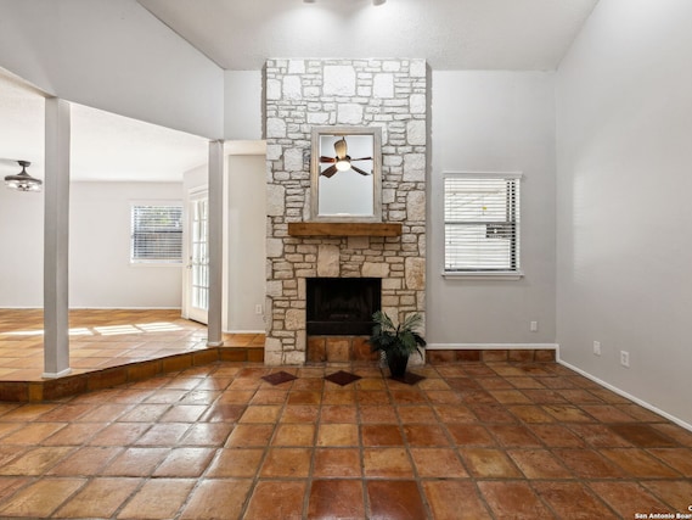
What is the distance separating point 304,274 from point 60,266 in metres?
2.13

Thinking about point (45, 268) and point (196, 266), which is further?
point (196, 266)

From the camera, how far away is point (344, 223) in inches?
127

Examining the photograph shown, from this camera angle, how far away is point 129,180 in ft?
18.6

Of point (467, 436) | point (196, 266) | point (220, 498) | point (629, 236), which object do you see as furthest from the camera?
point (196, 266)

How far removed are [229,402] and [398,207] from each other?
8.19 feet

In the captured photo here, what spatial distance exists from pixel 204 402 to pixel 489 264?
3.21 metres

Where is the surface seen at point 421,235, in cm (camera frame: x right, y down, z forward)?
(84, -27, 341)

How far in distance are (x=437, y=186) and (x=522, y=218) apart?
1051 millimetres

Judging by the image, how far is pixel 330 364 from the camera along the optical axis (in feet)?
11.2

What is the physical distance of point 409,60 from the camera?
339 centimetres

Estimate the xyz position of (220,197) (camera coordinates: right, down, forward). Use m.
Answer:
(-1.45, -0.72, 3.56)

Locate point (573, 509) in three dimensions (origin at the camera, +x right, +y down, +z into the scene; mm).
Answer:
(1091, 1195, 1454)

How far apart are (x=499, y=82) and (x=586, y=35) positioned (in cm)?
83

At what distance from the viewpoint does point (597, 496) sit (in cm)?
153

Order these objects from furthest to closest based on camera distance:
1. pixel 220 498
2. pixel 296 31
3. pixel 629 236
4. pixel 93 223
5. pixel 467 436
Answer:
pixel 93 223 > pixel 296 31 > pixel 629 236 > pixel 467 436 > pixel 220 498

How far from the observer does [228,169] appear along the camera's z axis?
13.5 feet

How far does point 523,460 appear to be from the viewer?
180cm

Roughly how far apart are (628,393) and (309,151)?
12.3 feet

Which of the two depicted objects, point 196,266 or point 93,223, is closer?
point 196,266

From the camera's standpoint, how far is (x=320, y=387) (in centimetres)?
284

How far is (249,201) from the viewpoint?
13.5 feet

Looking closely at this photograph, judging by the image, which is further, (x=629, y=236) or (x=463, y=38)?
(x=463, y=38)
